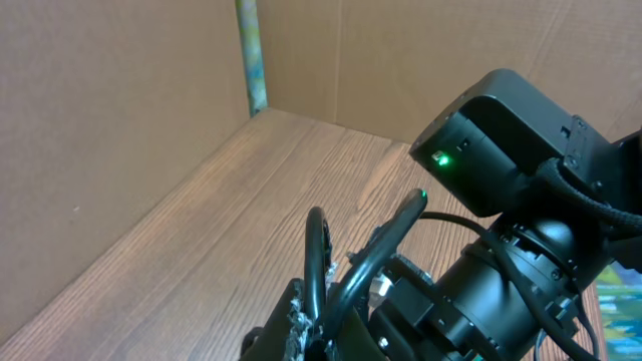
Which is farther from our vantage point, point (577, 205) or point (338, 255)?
point (338, 255)

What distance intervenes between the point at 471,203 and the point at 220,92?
0.682 meters

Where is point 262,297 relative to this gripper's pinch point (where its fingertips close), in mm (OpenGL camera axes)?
(-96, -154, -430)

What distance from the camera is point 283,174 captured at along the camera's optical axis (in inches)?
28.97

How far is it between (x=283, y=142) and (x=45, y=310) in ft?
1.797

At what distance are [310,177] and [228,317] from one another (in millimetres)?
336

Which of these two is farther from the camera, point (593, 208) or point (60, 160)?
point (60, 160)

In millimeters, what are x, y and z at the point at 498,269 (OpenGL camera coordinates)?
(93, -47, -171)

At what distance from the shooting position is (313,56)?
0.775m

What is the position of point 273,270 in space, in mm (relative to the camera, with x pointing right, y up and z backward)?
(-84, -154, -562)

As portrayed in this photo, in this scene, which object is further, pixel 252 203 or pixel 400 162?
pixel 400 162

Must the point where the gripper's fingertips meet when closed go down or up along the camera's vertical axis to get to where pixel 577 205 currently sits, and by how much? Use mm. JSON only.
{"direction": "up", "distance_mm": 23}

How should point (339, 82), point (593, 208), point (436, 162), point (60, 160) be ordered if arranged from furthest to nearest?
point (339, 82) → point (60, 160) → point (436, 162) → point (593, 208)

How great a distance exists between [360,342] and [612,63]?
71.3cm

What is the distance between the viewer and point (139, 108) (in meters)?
0.566

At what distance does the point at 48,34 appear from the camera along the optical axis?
0.411 m

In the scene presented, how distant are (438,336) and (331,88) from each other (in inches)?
28.51

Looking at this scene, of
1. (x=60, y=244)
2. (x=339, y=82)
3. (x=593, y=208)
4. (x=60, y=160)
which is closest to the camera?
(x=593, y=208)

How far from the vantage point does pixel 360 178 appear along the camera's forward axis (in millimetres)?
727

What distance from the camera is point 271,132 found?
850 mm

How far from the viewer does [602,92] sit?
1.870 ft

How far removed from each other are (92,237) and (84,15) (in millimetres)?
348

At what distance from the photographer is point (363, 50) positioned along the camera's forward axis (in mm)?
711

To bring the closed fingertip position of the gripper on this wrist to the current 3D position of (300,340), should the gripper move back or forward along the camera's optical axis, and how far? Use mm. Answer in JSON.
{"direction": "back", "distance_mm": 32}

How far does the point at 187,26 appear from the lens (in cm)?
60.6

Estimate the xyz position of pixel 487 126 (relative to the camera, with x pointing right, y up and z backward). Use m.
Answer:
(0.084, 0.028, -0.165)

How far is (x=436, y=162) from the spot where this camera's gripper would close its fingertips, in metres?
0.118
